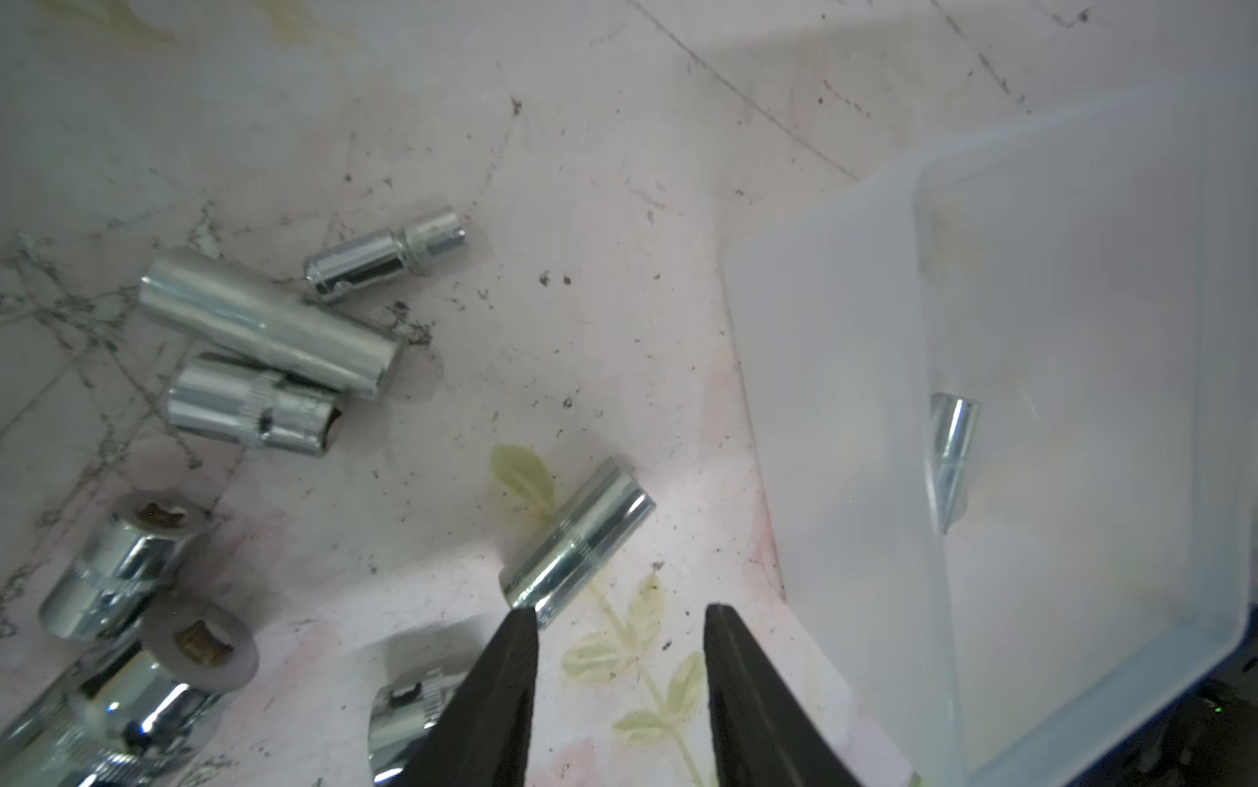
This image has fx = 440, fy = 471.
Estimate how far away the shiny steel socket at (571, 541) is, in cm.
12.4
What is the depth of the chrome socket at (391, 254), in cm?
9.9
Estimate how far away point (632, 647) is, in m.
0.151
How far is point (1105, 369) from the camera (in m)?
0.206
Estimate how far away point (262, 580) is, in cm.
11.6
